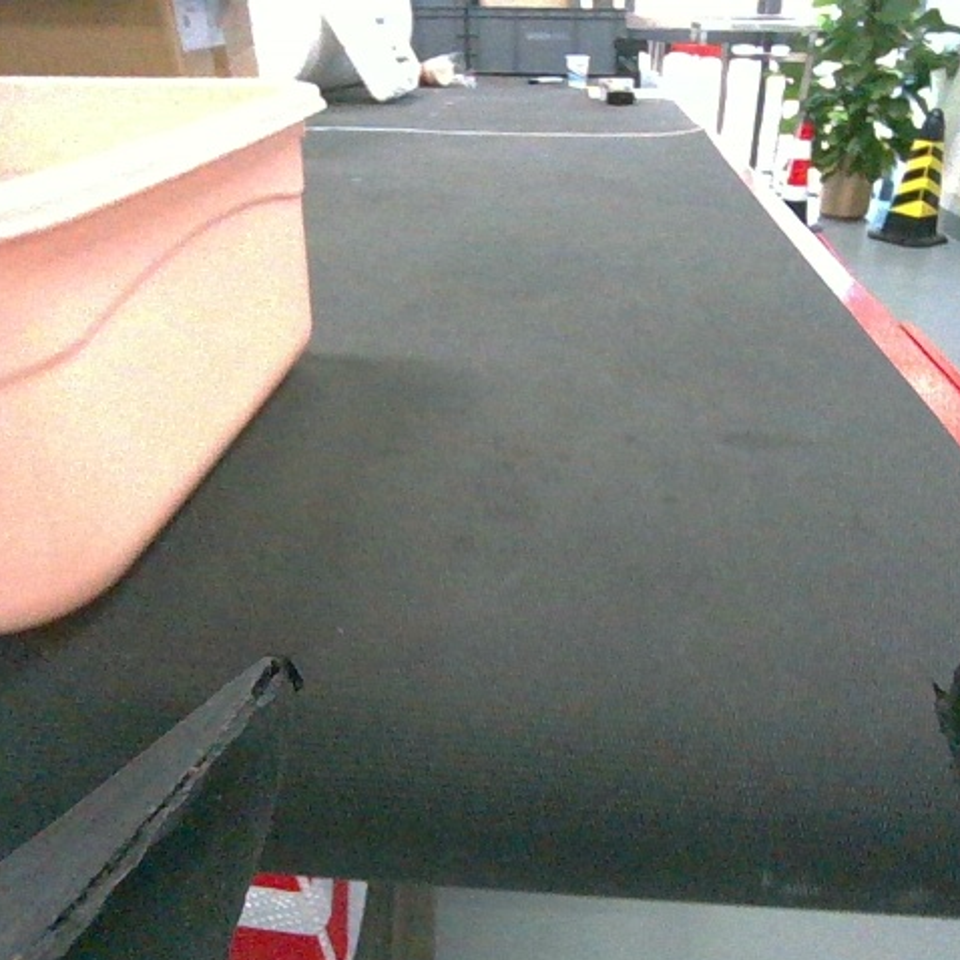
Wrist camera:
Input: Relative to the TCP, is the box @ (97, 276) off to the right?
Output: No.
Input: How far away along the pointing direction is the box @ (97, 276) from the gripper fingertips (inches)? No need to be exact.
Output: 7 in.
